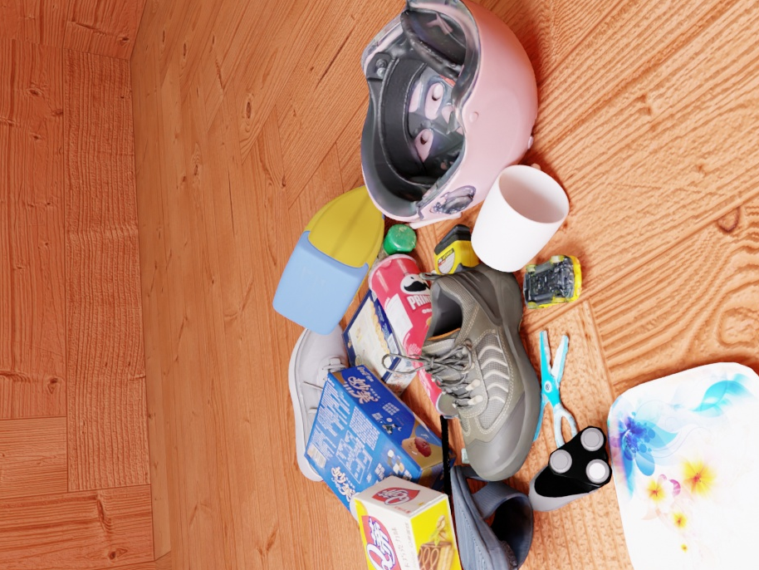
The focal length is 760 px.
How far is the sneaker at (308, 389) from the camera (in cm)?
119.3
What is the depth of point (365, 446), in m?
0.992
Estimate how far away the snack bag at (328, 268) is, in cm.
108.9
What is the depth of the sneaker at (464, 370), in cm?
80.0
